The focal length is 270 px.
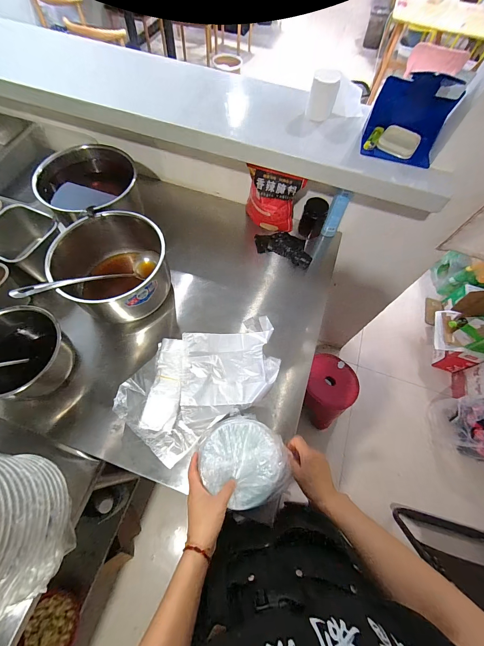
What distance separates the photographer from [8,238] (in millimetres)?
743

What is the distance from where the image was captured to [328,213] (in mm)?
794

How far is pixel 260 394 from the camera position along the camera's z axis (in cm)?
62.2

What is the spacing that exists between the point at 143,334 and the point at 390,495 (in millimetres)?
1636

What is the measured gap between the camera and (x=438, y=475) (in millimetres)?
1505

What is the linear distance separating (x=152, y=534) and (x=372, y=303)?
4.772ft

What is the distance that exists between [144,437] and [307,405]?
93.0 cm

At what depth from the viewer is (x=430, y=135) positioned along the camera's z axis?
0.633 m

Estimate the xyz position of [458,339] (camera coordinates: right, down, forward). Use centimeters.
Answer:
(122.3, 9.0, 151.8)

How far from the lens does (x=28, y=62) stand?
1009 millimetres

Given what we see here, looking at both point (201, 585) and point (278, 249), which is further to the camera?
point (278, 249)

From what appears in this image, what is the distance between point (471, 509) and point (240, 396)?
5.674 ft

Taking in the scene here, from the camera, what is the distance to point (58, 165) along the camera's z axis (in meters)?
0.747

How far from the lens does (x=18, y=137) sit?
2.959 ft

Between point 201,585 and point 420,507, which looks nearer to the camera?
point 201,585

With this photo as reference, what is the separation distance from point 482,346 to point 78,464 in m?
1.894

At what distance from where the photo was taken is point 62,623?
2.861ft

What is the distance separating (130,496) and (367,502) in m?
1.278

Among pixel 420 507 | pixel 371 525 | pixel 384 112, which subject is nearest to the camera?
pixel 371 525

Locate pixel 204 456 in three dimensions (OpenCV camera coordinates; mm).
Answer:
(-68, 245, 492)

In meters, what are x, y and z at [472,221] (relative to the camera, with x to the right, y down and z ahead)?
(0.604, -0.265, 0.702)

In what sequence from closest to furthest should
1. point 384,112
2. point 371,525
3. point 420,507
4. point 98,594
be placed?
1. point 371,525
2. point 384,112
3. point 98,594
4. point 420,507
